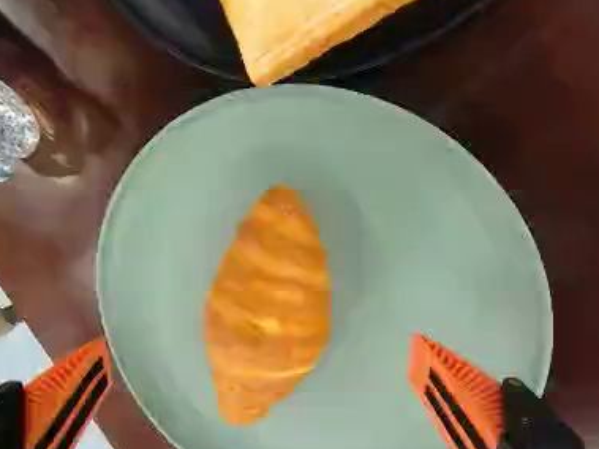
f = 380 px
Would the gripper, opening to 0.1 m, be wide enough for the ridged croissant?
Yes
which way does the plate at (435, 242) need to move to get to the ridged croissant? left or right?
left
